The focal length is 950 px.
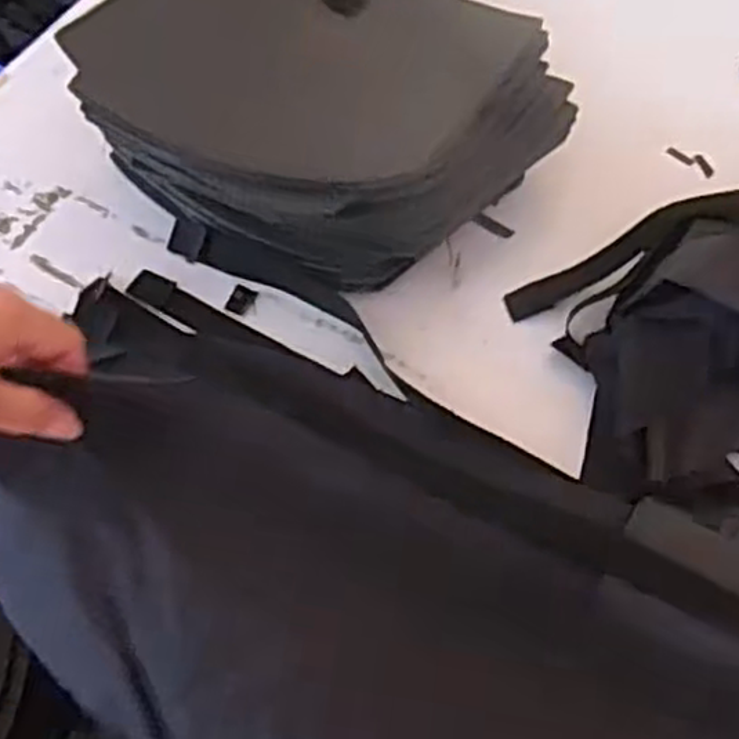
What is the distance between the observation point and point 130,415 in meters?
0.47

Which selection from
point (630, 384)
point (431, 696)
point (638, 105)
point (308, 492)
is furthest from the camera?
point (638, 105)

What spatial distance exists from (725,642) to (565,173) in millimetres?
318

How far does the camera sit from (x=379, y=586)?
0.44 m

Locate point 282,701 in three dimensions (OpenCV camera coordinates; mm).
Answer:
(-37, 140, 401)

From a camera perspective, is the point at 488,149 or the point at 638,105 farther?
the point at 638,105

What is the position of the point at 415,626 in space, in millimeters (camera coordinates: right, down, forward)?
(21, 116, 429)

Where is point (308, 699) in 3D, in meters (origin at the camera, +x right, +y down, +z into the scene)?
(-0.026, 0.140, 0.403)

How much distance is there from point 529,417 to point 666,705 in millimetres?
176

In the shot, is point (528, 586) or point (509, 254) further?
point (509, 254)

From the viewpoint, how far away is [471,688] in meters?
0.42

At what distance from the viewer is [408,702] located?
412mm

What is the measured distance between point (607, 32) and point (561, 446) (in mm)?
328

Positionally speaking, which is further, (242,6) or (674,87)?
(674,87)

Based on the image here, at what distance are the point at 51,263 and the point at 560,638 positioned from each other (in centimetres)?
38.3

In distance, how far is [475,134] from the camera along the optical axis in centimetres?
55.8

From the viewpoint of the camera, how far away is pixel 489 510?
46.7cm

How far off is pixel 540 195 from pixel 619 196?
0.05 m

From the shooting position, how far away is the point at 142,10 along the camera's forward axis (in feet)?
1.88

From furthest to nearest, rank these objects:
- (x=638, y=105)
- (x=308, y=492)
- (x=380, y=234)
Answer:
(x=638, y=105)
(x=380, y=234)
(x=308, y=492)

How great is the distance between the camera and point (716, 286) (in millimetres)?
514

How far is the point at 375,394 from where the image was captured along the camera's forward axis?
1.778 ft

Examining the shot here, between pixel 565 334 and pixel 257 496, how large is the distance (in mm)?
213
